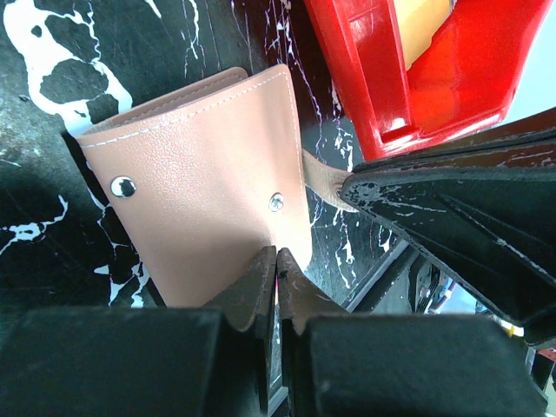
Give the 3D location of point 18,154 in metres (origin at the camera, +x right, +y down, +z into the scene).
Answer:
(-0.068, -0.015, 0.087)

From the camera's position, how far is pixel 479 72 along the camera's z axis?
0.579ft

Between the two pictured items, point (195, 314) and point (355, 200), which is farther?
point (355, 200)

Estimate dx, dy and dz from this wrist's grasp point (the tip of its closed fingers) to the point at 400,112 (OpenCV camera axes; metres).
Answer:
(0.060, -0.067, 0.012)

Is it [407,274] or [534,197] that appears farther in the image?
[407,274]

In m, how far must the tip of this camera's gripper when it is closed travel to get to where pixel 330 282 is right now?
0.093

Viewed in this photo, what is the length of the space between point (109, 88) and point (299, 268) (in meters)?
0.082

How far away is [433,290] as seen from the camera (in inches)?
15.79

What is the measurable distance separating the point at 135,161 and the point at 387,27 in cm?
10.9

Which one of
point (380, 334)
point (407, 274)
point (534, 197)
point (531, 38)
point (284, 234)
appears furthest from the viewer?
point (407, 274)

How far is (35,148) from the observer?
0.295 feet

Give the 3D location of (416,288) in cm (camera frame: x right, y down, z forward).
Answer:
(14.3, 8.0, 35.1)

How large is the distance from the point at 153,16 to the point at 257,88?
0.129ft

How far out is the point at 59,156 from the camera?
9.4 centimetres

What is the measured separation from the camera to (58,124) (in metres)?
0.093

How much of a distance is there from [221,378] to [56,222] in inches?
3.32

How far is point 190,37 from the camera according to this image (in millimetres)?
117

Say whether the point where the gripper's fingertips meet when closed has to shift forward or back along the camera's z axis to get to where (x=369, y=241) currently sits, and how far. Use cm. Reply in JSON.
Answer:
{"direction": "forward", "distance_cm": 11.4}

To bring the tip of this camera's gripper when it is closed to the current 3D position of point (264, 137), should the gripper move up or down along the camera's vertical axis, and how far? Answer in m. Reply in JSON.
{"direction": "up", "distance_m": 0.047}

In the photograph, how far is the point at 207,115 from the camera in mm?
105

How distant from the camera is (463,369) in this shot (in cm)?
3.1

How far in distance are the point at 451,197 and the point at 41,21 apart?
0.429 ft

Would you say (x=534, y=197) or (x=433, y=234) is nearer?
(x=534, y=197)

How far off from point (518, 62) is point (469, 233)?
11.2 cm

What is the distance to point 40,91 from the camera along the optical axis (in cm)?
8.8

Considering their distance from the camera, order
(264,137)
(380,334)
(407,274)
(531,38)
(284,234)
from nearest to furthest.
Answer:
(380,334) < (264,137) < (284,234) < (531,38) < (407,274)

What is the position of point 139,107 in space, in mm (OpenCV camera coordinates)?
(-45, -33, 107)
